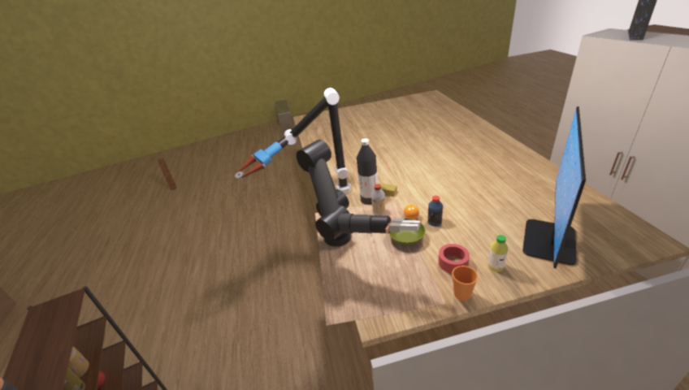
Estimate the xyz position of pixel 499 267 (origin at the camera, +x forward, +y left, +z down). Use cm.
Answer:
(119.6, -53.7, 25.2)

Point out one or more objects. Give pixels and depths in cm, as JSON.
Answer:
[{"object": "monitor", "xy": [565, 206], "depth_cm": 106.2}, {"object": "bottle", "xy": [435, 212], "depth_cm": 140.0}]

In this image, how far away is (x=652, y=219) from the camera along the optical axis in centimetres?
181.7

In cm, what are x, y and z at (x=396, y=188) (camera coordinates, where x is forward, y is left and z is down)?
(165.3, -24.7, -3.3)

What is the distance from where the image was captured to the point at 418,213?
1463 mm

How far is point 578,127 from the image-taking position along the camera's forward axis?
3.640ft

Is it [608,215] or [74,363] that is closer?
[74,363]

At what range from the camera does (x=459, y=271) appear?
1.134 metres

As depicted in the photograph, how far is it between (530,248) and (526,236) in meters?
0.068

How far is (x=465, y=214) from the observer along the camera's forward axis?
58.34 inches

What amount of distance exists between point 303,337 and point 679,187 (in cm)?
202.2

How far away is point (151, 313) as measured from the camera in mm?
2124

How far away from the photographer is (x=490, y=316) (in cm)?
185.7

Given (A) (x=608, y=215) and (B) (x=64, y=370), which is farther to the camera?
(A) (x=608, y=215)

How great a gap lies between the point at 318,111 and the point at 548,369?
122.7 centimetres

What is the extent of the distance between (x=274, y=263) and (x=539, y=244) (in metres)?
1.650

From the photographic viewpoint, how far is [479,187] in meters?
1.638

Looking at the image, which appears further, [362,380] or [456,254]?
[362,380]
